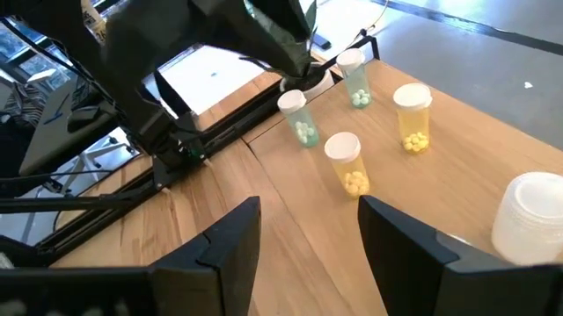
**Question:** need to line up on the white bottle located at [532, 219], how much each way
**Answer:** Right: 11.4 centimeters, then down: 2.4 centimeters.

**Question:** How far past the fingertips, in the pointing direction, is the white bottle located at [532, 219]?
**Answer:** About 2.8 centimeters.

